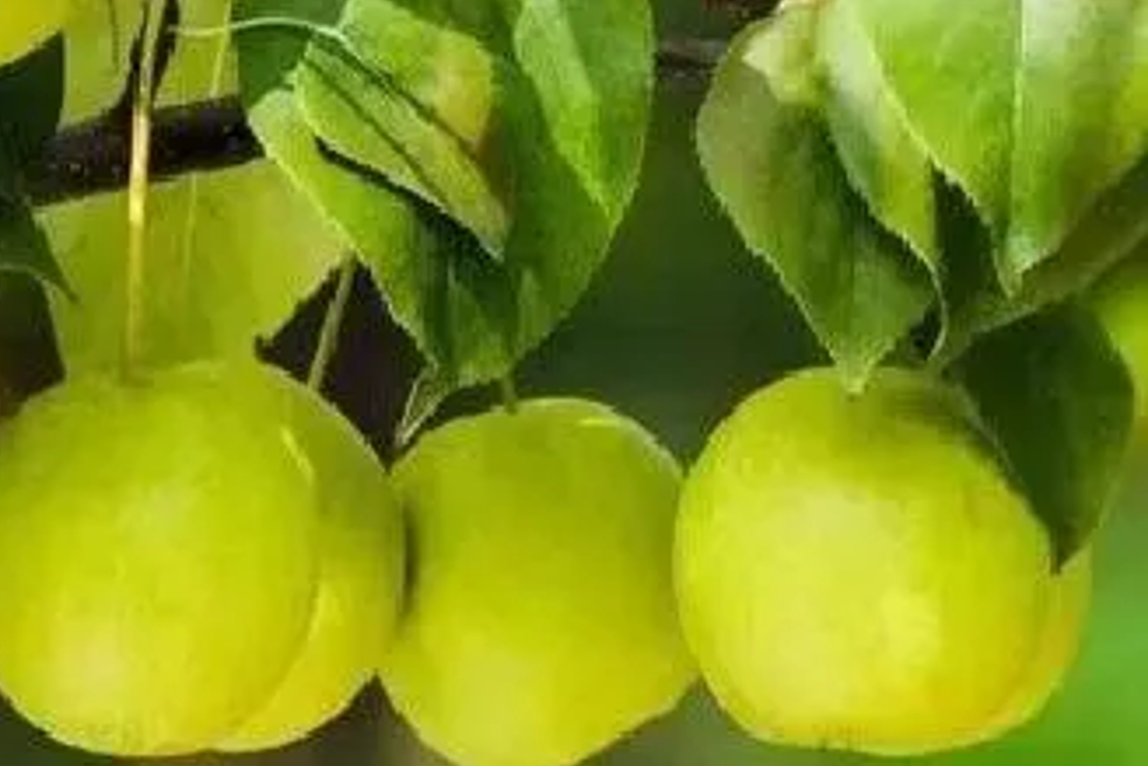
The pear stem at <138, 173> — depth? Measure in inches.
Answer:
31.2 in
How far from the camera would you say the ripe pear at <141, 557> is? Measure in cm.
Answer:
77.7 cm
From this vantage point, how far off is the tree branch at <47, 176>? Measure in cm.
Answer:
81.3 cm
